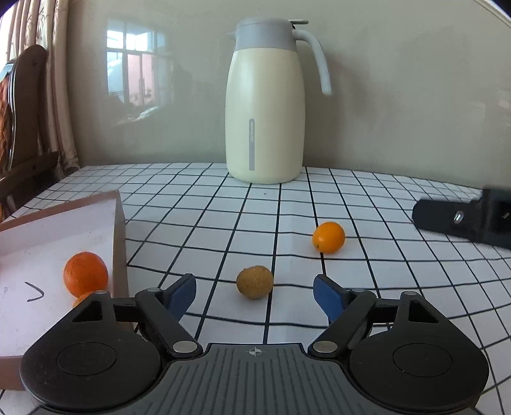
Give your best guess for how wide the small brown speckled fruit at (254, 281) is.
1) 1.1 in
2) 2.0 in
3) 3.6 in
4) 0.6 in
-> 1
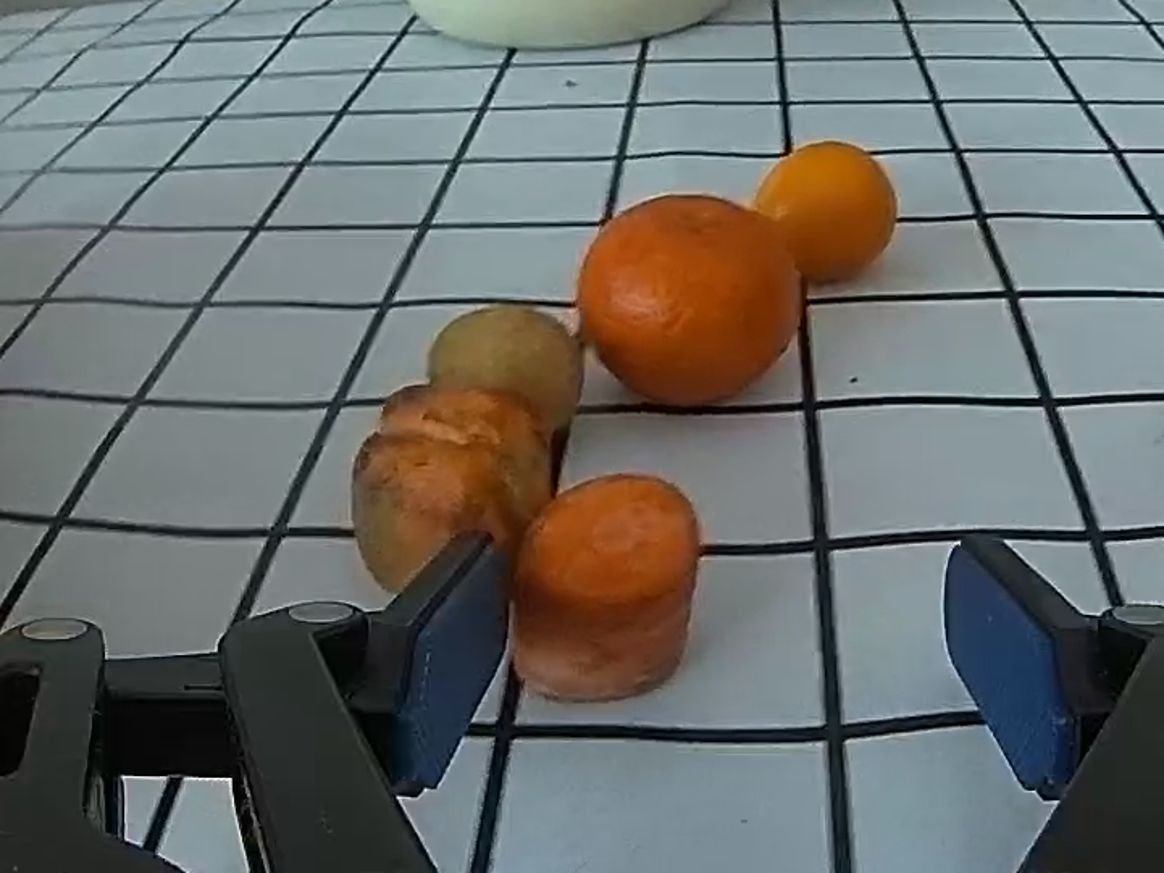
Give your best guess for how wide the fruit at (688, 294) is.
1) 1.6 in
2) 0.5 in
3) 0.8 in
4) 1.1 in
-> 1
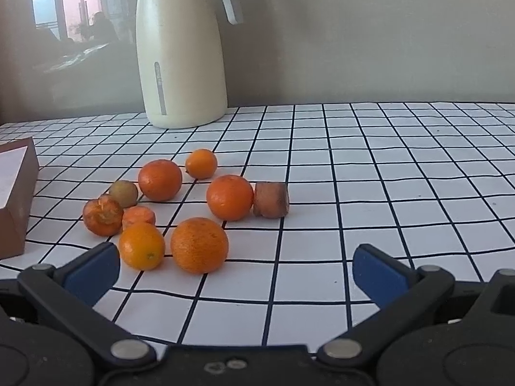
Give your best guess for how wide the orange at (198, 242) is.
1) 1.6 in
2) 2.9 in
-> 1
